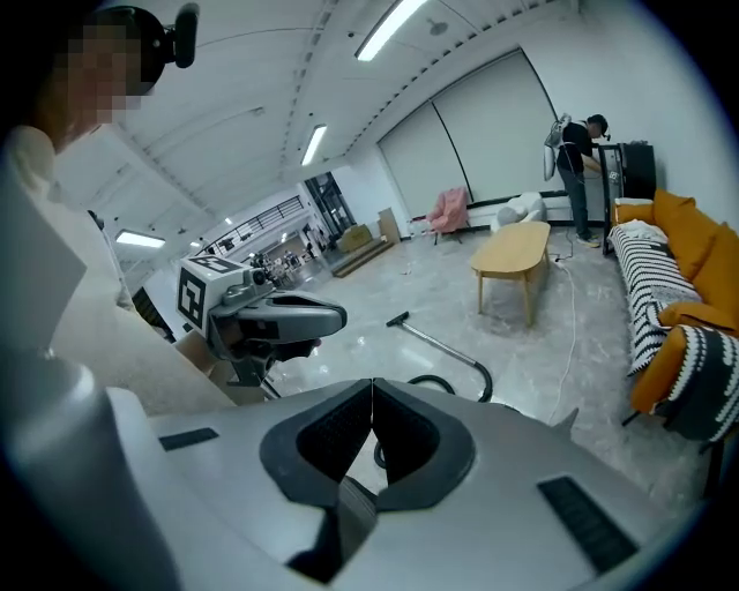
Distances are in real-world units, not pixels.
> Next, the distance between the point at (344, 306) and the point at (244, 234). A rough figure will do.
5.39 m
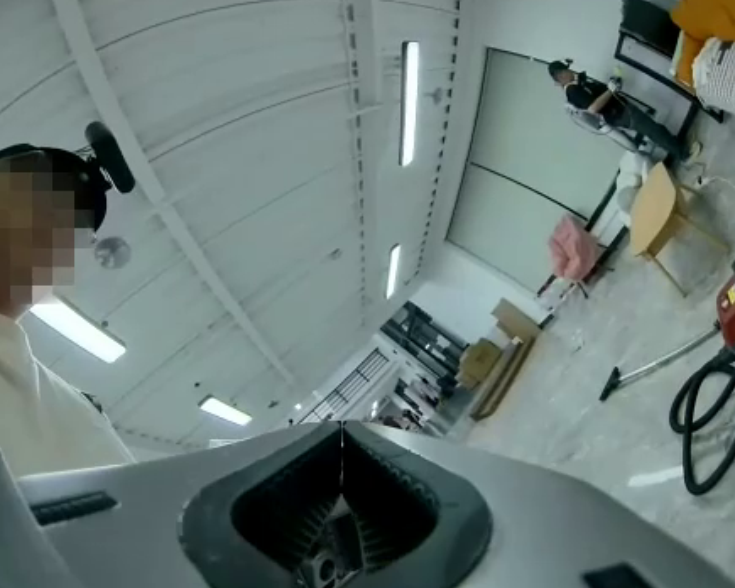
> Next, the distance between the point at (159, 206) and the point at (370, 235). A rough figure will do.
2.56 m
